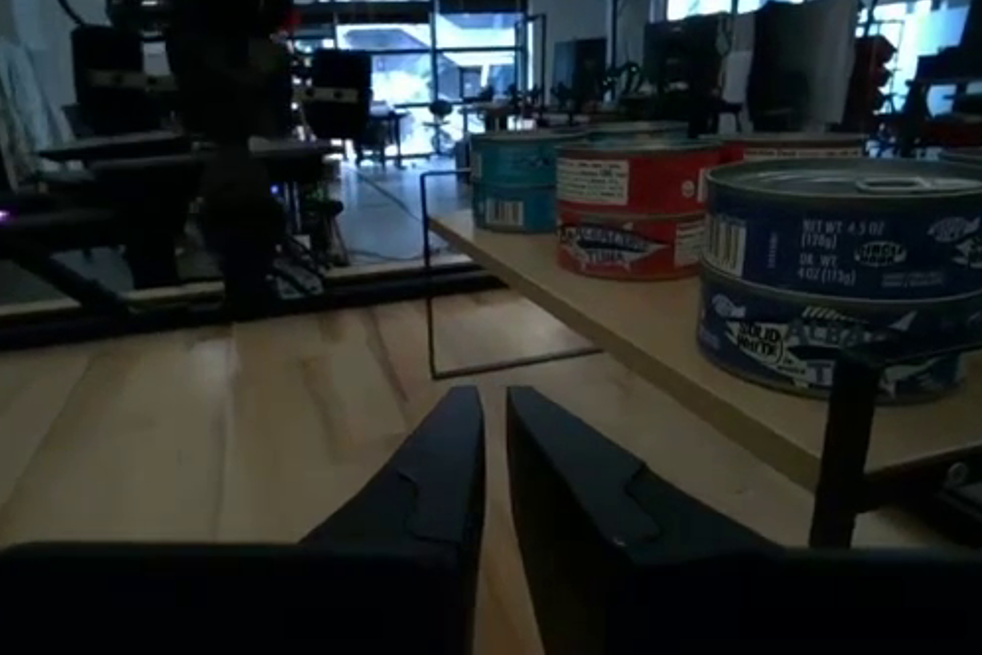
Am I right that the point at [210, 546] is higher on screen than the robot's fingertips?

No.

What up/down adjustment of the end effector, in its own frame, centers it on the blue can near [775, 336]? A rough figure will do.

2 cm down.

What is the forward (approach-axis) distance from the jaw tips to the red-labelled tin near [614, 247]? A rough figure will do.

Approx. 22 cm.

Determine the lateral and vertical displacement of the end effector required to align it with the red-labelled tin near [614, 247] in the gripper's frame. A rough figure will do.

8 cm to the right, then 3 cm down.

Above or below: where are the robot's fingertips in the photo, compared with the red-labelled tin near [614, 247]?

Below.

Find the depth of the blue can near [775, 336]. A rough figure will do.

Approx. 20 cm.

